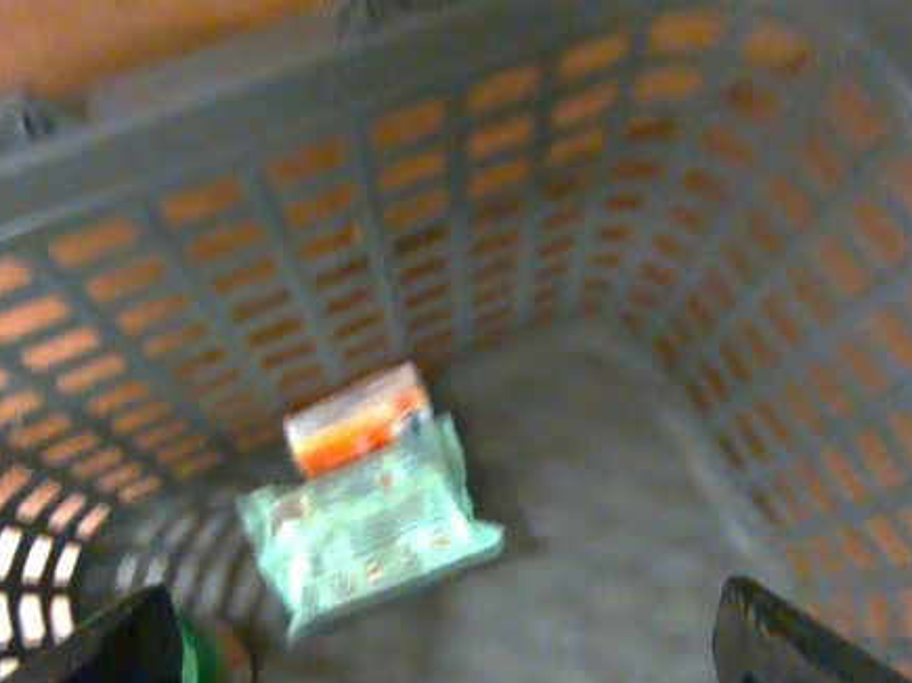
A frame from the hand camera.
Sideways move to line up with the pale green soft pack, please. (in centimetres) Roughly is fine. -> 5 cm left
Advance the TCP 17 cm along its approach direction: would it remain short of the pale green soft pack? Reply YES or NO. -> YES
